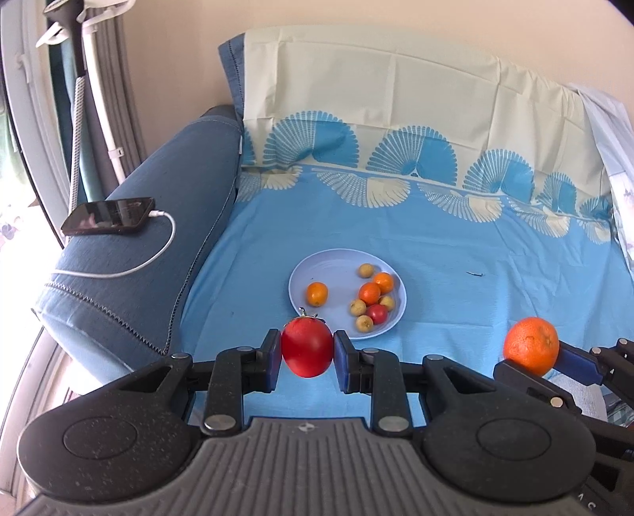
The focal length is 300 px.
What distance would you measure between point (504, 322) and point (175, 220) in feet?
1.951

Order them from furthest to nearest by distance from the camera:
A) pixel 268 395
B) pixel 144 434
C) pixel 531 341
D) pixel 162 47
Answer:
1. pixel 162 47
2. pixel 268 395
3. pixel 531 341
4. pixel 144 434

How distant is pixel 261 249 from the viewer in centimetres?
57.3

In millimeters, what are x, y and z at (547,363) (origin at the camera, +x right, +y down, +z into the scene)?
(133, 55, 118)

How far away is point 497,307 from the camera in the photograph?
0.478 m

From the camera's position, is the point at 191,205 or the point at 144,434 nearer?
the point at 144,434

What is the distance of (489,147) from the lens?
704mm

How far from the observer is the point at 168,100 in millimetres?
844

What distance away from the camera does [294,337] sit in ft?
0.466

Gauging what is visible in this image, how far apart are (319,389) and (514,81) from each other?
942mm

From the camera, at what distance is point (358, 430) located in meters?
0.059

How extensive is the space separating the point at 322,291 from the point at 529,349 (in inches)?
14.03

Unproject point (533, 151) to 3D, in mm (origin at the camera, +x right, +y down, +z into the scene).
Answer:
(686, -349, 663)

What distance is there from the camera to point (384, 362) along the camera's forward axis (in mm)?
95

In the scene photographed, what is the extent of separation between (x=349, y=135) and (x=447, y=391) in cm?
75.5

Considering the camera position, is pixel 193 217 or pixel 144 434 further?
pixel 193 217

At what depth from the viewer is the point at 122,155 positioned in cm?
72.3

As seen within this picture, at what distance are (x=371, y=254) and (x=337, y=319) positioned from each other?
17.9 centimetres

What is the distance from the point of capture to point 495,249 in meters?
0.601

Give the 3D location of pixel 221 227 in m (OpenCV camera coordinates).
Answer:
(-0.187, -0.081, 0.604)

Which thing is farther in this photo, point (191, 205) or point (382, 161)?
point (382, 161)

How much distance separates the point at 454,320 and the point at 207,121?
0.753m

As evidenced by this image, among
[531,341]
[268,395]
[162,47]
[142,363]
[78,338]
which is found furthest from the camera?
[162,47]
